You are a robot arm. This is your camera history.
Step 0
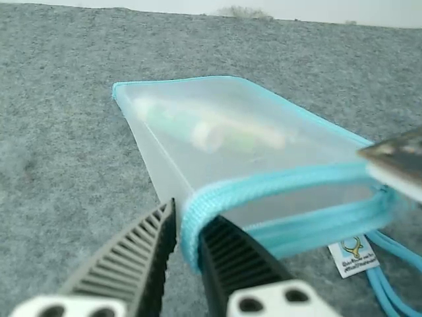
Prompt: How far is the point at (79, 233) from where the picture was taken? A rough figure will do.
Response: About 20 centimeters.

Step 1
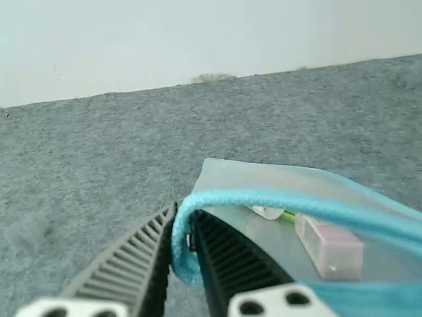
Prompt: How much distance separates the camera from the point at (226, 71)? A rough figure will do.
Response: About 48 centimeters.

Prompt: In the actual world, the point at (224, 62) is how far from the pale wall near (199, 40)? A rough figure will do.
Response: About 5 centimeters.

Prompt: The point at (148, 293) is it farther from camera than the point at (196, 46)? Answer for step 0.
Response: No.

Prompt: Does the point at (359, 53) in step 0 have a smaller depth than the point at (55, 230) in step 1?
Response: No.

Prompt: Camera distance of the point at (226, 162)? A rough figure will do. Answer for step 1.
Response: About 33 centimeters.

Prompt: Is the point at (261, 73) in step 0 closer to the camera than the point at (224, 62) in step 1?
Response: Yes.

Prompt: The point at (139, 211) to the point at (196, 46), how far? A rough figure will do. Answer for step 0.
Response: About 22 centimeters.

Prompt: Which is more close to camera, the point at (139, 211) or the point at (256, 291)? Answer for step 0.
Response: The point at (256, 291).

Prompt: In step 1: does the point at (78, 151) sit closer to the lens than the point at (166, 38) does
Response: Yes.

